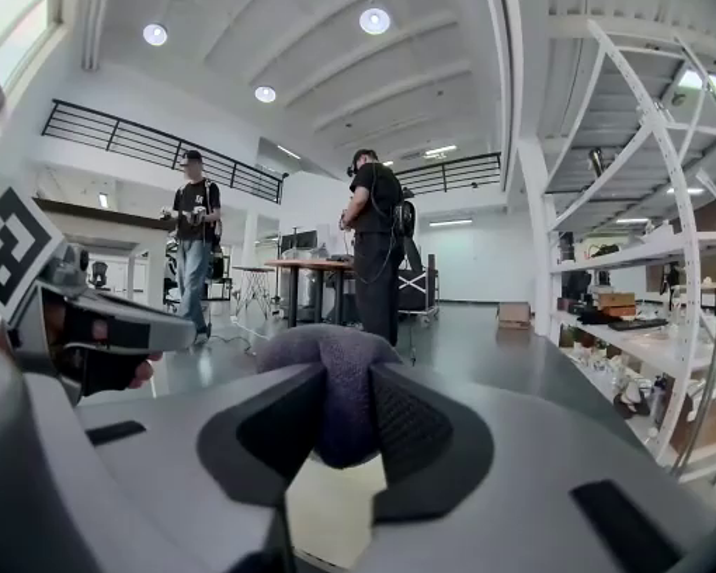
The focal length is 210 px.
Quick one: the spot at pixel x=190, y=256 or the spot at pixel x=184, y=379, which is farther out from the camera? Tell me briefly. That's the spot at pixel x=190, y=256.
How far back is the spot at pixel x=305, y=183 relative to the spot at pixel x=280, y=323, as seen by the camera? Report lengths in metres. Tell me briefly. 2.41 m farther.
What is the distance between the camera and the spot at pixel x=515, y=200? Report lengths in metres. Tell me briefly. The depth is 3.73 m.
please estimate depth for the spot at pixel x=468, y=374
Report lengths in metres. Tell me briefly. Roughly 1.33 m.
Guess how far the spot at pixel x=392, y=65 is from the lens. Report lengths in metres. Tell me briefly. Somewhere near 3.54 m.
